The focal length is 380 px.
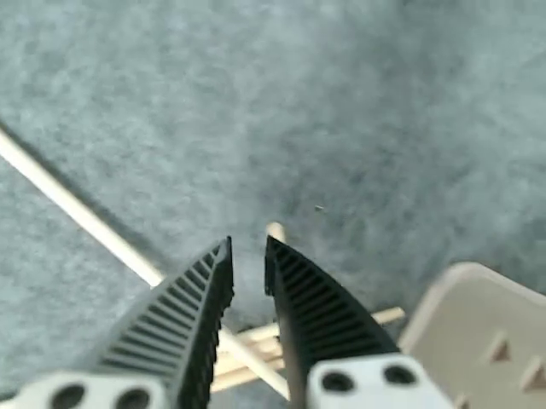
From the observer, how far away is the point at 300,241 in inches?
6.54

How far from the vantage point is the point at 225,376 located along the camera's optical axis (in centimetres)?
16.5

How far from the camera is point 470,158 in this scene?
6.72 inches

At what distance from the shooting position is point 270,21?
14.7cm

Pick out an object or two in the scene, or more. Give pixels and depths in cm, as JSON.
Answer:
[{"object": "crossed chopsticks", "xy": [255, 345], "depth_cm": 16.8}, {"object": "basket", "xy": [479, 324], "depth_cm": 15.1}]

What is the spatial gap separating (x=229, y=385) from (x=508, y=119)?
167mm

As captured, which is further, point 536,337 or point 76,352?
point 76,352

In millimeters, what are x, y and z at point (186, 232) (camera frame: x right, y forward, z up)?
(-35, 158, -11)

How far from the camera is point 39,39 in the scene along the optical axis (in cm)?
13.6

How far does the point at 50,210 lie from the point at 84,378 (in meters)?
0.096

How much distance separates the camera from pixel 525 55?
6.47 inches

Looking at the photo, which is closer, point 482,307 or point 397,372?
point 397,372

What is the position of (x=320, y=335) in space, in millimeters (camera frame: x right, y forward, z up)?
(11, 89, -30)

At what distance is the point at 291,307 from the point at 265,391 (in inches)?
3.84

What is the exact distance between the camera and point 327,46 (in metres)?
0.151

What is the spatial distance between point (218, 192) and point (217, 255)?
0.140ft

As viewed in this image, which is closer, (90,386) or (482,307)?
(90,386)

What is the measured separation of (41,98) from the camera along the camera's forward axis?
0.140 metres
